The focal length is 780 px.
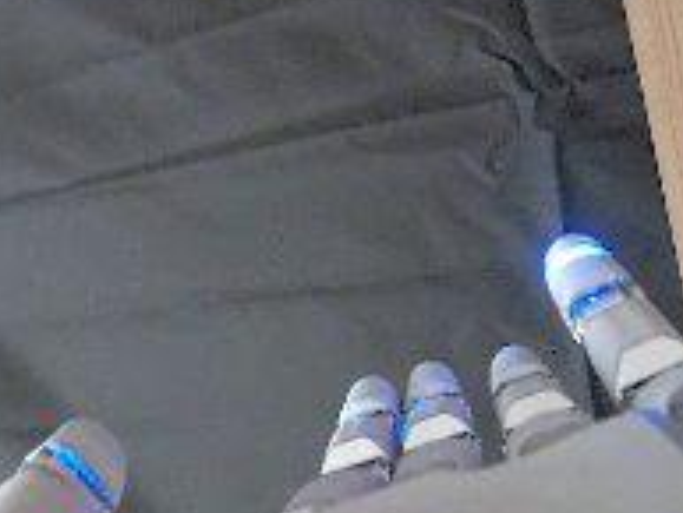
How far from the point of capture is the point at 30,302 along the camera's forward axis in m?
0.636

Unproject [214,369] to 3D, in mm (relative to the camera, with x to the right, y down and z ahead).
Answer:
(-104, 83, 612)

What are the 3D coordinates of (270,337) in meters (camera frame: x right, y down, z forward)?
(-0.058, 0.059, 0.605)

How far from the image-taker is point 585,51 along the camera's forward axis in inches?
22.22

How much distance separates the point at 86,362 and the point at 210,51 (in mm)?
253

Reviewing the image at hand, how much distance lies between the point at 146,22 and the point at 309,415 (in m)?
0.313

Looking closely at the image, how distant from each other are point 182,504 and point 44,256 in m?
0.220

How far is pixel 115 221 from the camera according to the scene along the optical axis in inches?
24.55

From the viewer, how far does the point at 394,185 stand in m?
0.588

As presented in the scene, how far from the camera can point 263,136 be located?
603mm

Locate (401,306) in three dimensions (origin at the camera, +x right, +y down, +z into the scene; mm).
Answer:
(41, 34, 588)

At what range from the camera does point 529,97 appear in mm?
570

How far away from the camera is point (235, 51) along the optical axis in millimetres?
606

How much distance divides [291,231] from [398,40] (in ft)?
0.494

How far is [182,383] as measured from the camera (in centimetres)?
61.6

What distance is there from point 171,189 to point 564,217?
11.59 inches

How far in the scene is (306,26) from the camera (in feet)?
1.959

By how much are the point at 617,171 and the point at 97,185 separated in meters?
0.391
